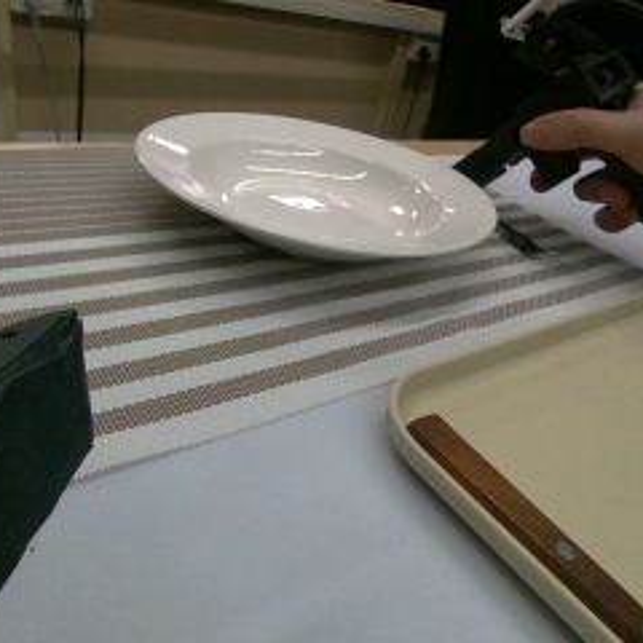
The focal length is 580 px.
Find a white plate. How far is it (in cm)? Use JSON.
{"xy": [320, 188], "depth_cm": 40.0}
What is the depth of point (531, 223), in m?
0.454
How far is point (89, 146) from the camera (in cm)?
41.0
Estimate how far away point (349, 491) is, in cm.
18.8
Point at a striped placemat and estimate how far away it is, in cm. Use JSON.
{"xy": [239, 330], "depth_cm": 25.1}
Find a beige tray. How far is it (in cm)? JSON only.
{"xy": [553, 397], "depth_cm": 25.1}
